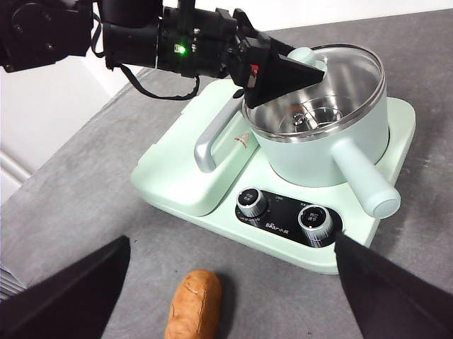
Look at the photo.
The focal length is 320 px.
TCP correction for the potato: Left: 4 centimetres and down: 20 centimetres
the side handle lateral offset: Right: 12 centimetres
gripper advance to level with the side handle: 15 centimetres
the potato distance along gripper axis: 17 centimetres
